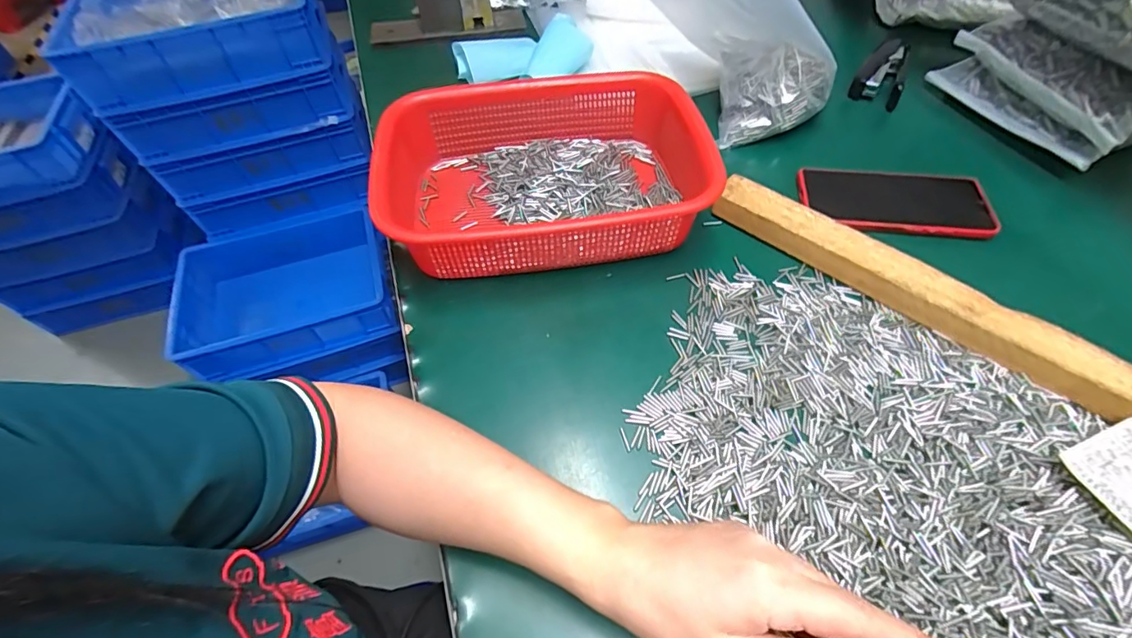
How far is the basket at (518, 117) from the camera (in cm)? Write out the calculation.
Edges: (367, 194), (724, 163)
Physical span ~ 33.4 cm
Span in pixels = sqrt((724 - 367)**2 + (194 - 163)**2) = 358 px
Focal length ~ 490 px
Distance = focal length * physical span / span in pixels = 490 * 33.4 / 358 = 45.7 cm
